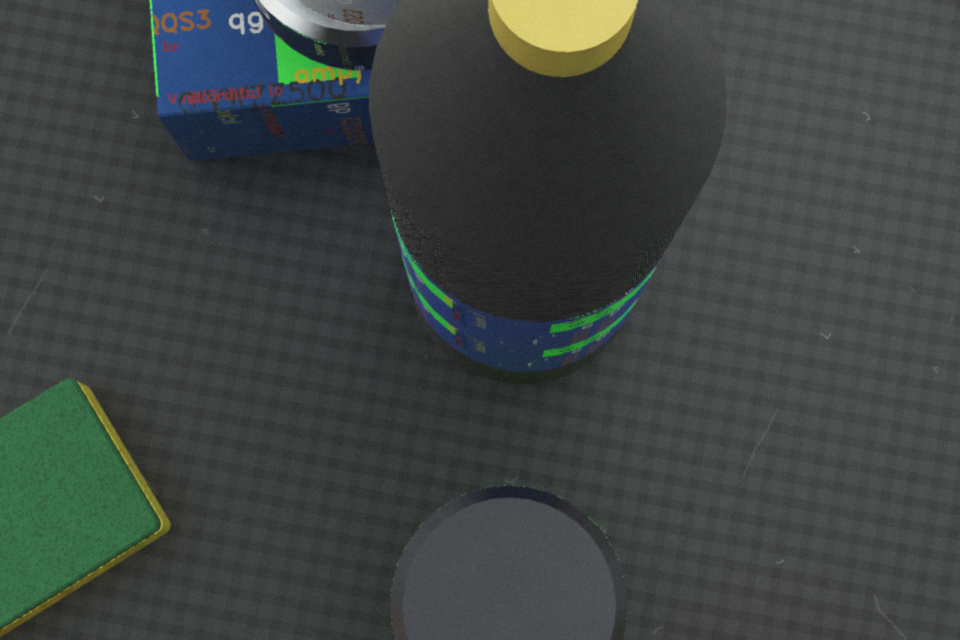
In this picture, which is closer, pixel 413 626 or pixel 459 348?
pixel 413 626

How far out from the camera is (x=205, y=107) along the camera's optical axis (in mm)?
564

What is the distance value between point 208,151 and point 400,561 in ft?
0.66

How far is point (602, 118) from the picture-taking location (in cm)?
34.3

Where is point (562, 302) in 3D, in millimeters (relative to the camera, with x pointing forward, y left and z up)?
(428, -22, 5)

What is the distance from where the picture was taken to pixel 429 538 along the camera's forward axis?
0.49 metres

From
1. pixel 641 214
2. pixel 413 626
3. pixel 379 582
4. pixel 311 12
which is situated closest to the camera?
pixel 641 214

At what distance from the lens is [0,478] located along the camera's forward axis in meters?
0.58

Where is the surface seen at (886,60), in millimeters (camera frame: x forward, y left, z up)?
(632, -162, 103)

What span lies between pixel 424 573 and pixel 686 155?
0.589ft

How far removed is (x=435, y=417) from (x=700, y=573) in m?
0.12

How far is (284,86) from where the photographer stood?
0.56m

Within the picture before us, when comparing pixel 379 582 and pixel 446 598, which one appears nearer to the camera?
pixel 446 598

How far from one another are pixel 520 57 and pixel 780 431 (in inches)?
12.68

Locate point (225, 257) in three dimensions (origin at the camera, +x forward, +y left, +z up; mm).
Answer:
(620, 99, 24)

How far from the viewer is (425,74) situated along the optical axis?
0.36m

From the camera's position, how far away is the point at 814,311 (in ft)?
2.02

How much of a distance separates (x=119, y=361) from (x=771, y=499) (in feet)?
0.84

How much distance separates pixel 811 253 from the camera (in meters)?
0.62

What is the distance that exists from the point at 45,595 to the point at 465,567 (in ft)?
0.57

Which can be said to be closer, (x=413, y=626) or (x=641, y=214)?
(x=641, y=214)

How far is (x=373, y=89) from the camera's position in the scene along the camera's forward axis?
15.25 inches

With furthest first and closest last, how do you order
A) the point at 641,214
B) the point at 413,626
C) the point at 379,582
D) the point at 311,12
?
the point at 379,582 → the point at 311,12 → the point at 413,626 → the point at 641,214
